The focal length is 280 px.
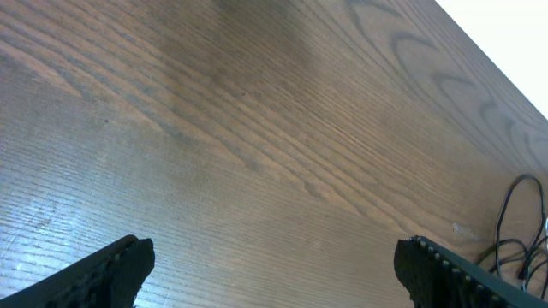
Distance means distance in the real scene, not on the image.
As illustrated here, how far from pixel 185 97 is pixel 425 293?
9.83 inches

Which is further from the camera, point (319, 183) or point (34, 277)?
point (319, 183)

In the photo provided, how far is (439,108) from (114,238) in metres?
0.472

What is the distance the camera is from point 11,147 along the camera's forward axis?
216 millimetres

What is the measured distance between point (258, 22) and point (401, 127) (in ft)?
0.817

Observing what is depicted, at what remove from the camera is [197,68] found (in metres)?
0.275

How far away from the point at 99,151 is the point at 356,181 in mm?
295

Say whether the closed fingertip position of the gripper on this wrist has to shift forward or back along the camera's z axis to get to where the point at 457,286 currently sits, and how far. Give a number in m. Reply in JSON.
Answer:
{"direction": "back", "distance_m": 0.023}

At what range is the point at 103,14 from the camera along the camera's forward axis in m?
0.238

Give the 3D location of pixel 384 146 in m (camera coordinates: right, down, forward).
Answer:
(0.151, -0.011, 0.390)

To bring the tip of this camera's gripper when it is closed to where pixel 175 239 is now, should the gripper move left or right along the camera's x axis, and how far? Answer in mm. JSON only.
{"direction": "left", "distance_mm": 99}

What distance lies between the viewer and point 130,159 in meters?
0.253

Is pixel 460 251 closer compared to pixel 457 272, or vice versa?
pixel 457 272

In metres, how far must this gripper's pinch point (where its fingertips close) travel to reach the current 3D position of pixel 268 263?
0.243

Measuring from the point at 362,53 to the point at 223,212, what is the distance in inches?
10.53

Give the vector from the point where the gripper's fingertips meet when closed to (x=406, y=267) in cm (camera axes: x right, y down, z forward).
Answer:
(4.8, 0.7, 0.4)

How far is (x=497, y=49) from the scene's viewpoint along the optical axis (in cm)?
47.1

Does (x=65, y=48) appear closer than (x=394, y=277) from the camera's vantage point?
Yes

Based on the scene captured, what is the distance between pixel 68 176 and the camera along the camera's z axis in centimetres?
23.3

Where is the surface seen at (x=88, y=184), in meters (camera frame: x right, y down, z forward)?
(-0.163, 0.026, 0.240)

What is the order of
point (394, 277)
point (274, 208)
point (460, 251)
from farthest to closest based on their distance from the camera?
point (460, 251), point (394, 277), point (274, 208)

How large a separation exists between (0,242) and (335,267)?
0.337 metres

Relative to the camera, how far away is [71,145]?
233 mm

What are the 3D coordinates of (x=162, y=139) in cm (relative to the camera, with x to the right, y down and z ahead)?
(-10.8, -1.5, 26.4)

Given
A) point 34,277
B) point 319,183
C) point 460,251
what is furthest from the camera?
point 460,251

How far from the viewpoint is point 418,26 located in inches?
16.11

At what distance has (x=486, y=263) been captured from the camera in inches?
20.52
